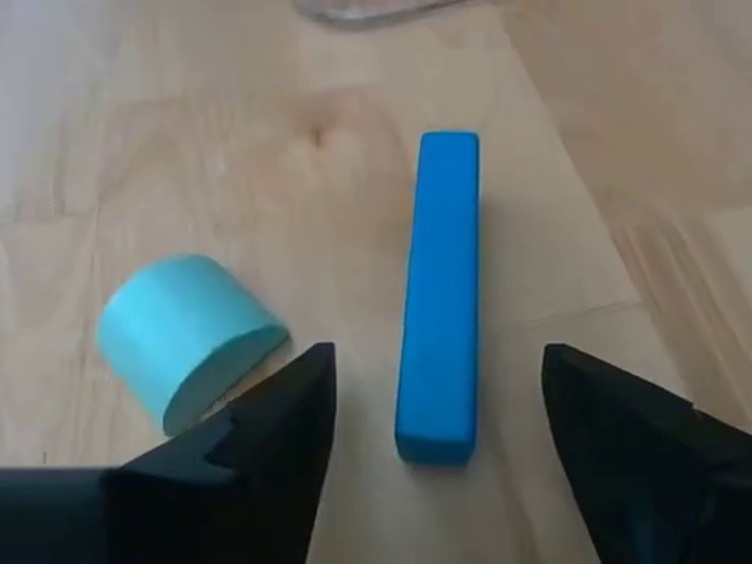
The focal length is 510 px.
1. How big is the blue bar along its longest side (m)? A rough figure will do.
0.08m
2. In the real world, how wide is the cyan half-round block (m)? A rough figure will do.
0.03m
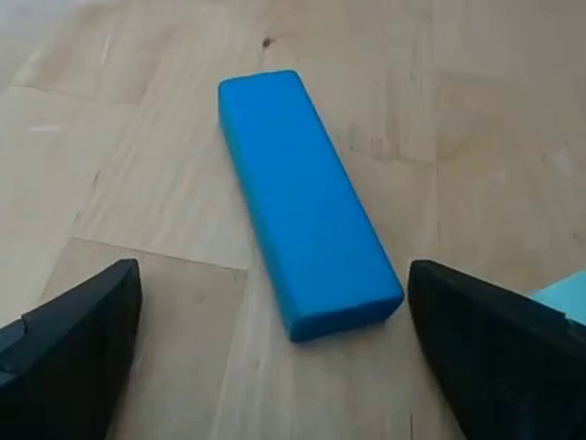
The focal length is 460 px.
3. In the real world, how wide is the long blue bar (m)? A rough figure will do.
0.03m
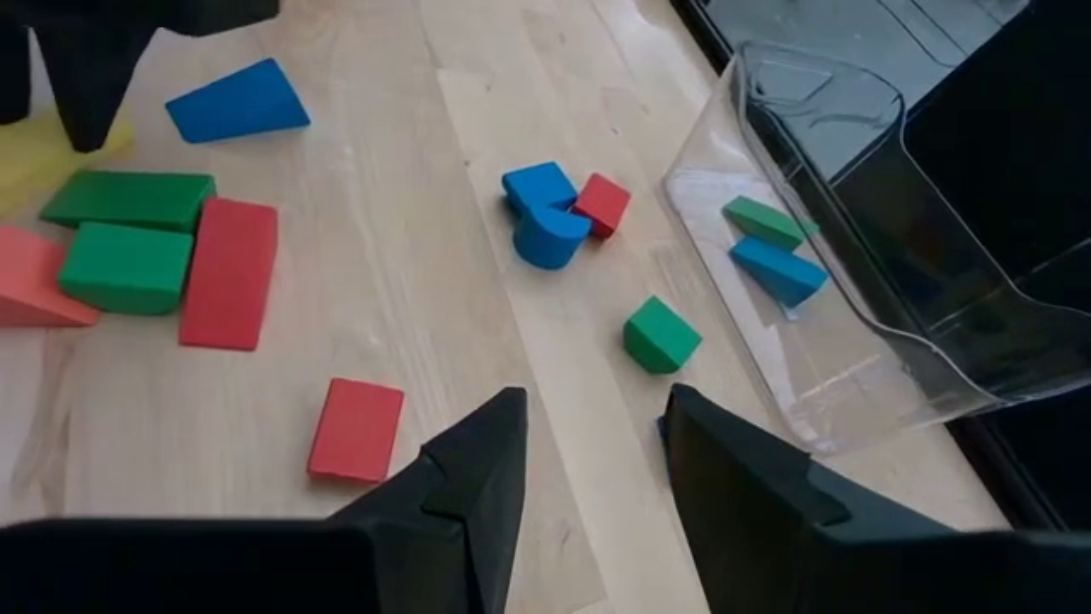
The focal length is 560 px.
4. In the real world, how wide is the blue wedge (m)? A rough figure will do.
0.03m
